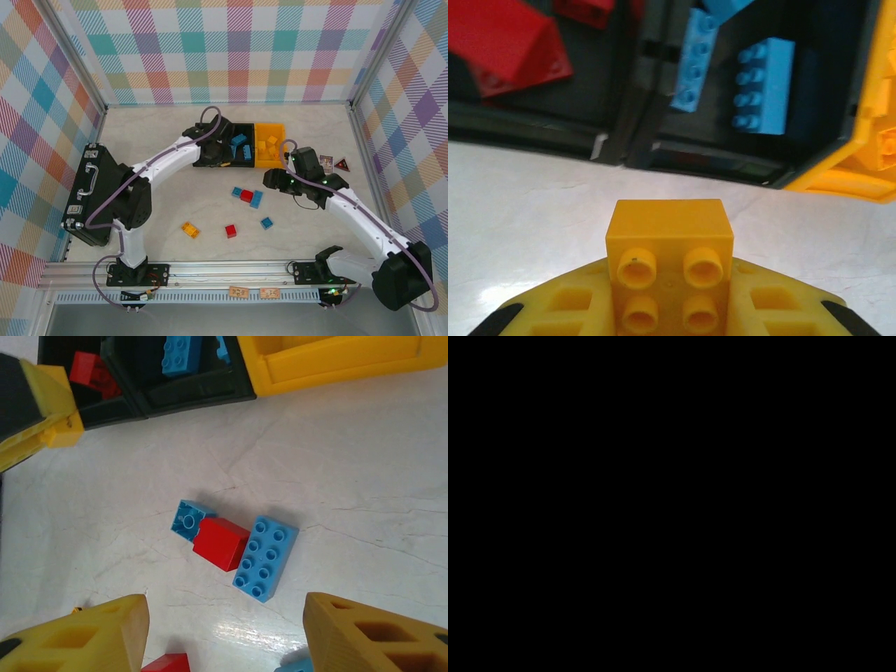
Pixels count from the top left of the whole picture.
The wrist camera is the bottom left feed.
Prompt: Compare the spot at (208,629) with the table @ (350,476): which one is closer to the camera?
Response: The table @ (350,476).

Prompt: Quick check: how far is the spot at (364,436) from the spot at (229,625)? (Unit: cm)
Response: 19.7 cm.

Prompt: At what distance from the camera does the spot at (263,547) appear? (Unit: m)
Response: 0.219 m.

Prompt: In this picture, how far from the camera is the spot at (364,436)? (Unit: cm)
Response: 20.1 cm.

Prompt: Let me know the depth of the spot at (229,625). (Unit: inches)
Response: 10.0 in.

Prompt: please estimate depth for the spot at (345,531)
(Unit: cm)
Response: 20.6 cm.

